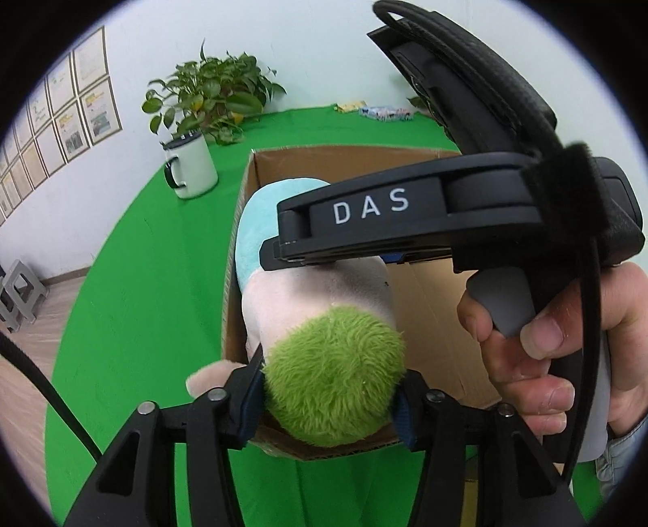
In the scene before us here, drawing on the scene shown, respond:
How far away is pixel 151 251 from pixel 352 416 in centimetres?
37.7

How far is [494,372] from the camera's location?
0.301ft

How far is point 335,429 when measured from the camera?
0.079 metres

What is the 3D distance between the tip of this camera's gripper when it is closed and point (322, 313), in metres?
0.044

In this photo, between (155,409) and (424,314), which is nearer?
(155,409)

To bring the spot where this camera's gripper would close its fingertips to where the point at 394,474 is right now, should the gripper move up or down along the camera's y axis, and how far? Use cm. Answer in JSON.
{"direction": "down", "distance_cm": 11.7}

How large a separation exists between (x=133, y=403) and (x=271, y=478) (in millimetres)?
156

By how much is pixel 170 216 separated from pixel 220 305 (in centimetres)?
25.0

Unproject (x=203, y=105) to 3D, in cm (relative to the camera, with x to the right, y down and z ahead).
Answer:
(-41.4, -59.0, 61.5)

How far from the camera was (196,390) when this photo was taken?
95mm

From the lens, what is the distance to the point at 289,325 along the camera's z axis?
0.306 ft

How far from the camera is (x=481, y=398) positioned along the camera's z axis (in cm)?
17.6

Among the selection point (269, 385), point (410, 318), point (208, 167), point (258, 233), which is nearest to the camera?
point (269, 385)

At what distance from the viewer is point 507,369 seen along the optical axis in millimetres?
86

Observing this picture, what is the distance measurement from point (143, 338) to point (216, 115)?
2.579 ft

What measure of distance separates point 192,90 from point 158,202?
0.570 meters

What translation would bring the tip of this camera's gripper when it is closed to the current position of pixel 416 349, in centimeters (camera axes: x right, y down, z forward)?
(8.4, 2.9, 8.3)

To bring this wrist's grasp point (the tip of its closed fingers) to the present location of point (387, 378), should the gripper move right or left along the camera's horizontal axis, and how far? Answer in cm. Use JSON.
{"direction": "right", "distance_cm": 2.3}

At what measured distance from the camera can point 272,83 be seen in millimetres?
817

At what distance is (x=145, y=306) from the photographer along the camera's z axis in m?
0.249

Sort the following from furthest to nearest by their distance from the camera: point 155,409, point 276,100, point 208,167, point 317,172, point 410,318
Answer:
point 276,100
point 208,167
point 317,172
point 410,318
point 155,409

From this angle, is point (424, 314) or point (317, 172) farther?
point (317, 172)

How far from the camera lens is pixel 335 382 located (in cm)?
8.1

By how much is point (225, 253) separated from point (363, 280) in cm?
24.6

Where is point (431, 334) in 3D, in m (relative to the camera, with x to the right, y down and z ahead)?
(0.103, 0.053, 0.223)

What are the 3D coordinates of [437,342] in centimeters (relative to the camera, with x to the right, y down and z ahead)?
(10.7, 6.0, 21.7)

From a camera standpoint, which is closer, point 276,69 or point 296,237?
point 296,237
